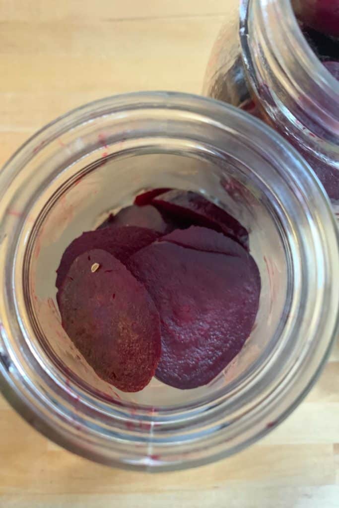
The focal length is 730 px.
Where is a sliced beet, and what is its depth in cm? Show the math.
Pixel: (198, 306)
Opposite edges: (194, 231), (205, 384)
Size in the image = √((205 − 194)² + (384 − 231)²) = 153 px
Physical size ≈ 5.6 cm
Distance from the camera = focal length × physical size / size in the image = 730 × 5.6 / 153 = 26.7 cm
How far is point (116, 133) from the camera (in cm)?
27.3
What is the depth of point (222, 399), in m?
0.267
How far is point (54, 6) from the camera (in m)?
0.346
